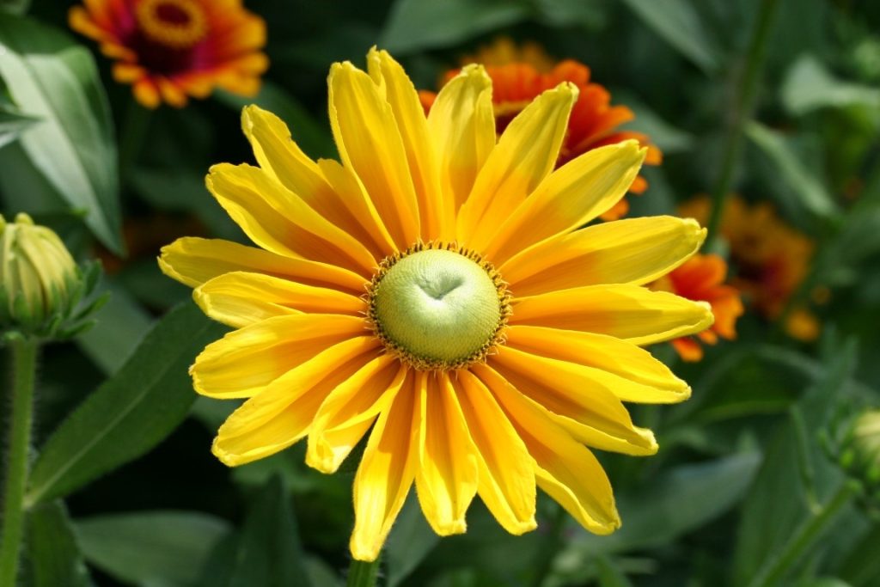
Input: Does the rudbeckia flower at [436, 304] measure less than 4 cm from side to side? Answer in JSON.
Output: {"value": false}
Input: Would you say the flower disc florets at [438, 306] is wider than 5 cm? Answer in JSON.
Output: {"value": false}
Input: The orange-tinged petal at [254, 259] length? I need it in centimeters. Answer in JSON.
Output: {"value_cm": 3.7}
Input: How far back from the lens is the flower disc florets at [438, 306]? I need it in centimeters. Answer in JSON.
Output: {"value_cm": 31.2}
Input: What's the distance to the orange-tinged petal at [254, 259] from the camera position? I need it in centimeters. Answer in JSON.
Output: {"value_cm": 31.2}
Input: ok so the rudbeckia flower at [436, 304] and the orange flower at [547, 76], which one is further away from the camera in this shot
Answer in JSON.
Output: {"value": "orange flower"}
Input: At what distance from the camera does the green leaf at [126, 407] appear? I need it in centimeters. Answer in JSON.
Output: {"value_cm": 35.5}
